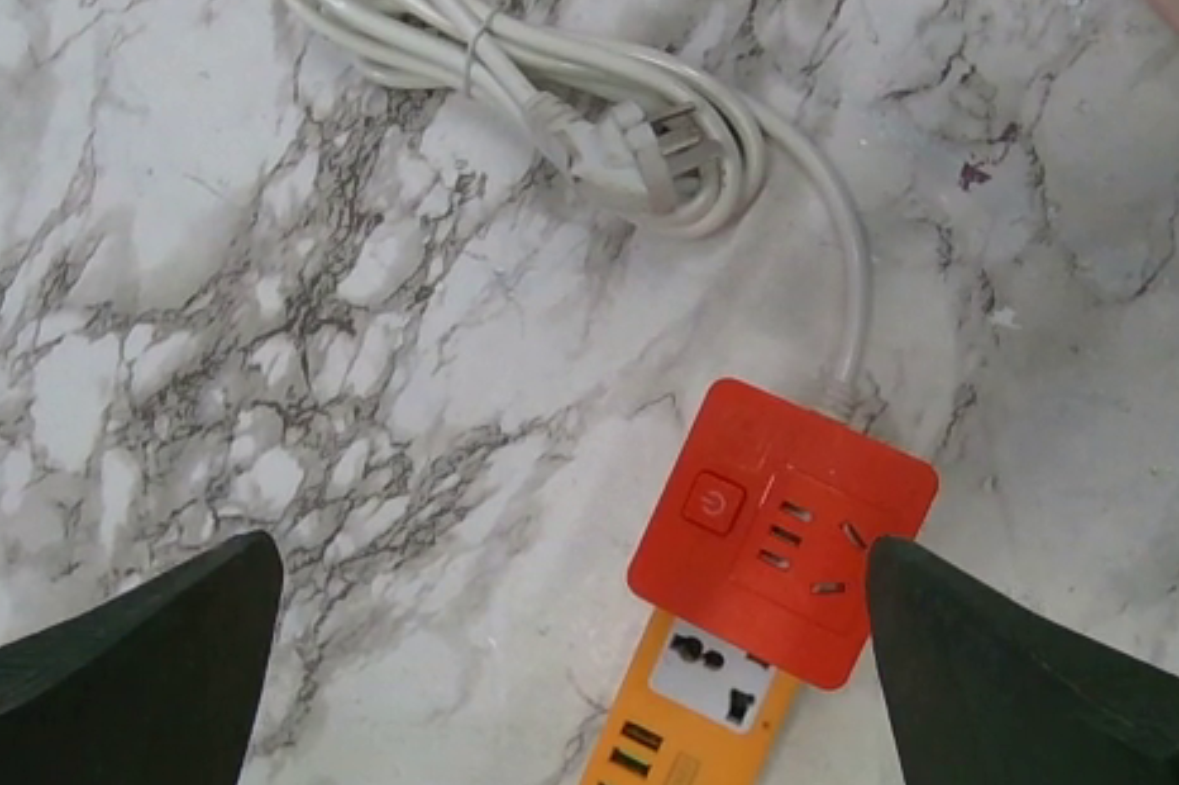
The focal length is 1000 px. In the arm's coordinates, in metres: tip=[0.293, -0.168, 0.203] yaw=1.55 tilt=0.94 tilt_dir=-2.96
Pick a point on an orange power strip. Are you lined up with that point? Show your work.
Orange power strip: pixel (770, 571)
Spot straight below the gripper: (689, 526)
Error right in the picture ≈ 0.019 m
Error up in the picture ≈ -0.011 m
Picture right, in the arm's axes = (cos(yaw), sin(yaw)) = (cos(1.55), sin(1.55)) = (0.021, 1.000)
Picture up, in the arm's axes = (-sin(yaw), cos(yaw)) = (-1.000, 0.021)
Move = error right × picture right + error up × picture up = 0.019 × (0.021, 1.000) + (-0.011) × (-1.000, 0.021) = (0.011, 0.019) m
Target = tip + move = (0.293, -0.168) + (0.011, 0.019) = (0.304, -0.149) m
Length of the move = √(0.011² + 0.019²) = 0.022 m
Lined up (within 0.02 m)? 0.022 ≥ 0.02, so no
